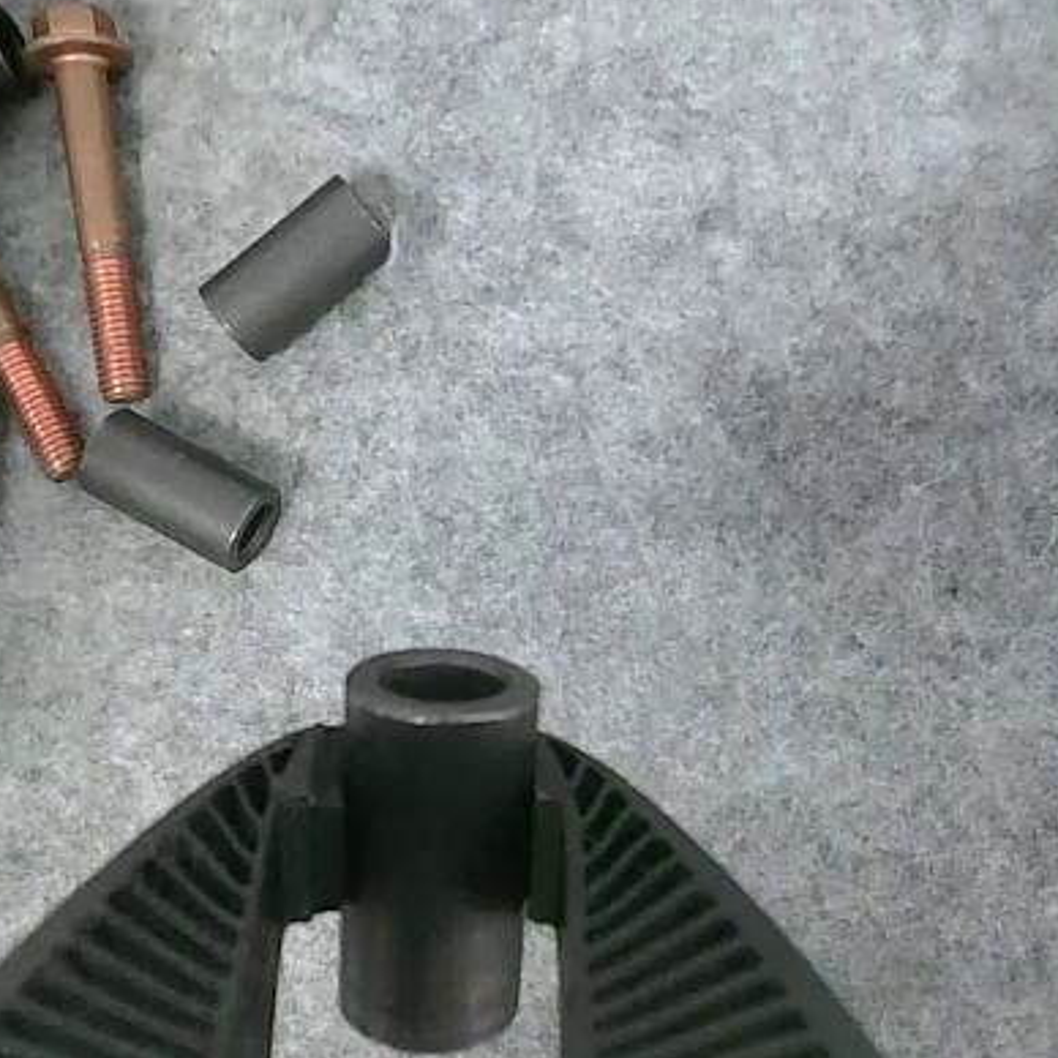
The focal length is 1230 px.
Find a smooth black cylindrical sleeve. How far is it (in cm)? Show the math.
Location: (325, 246)
Opposite edges: (226, 330), (371, 210)
Size in pixels = sqrt((371 - 226)^2 + (330 - 210)^2) = 188 px
Real size: about 3.4 cm
Distance from the camera = focal length * real size / size in pixels = 1230 * 3.4 / 188 = 22.2 cm
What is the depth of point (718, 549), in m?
0.226
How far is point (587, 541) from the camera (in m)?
0.229
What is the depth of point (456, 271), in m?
0.235
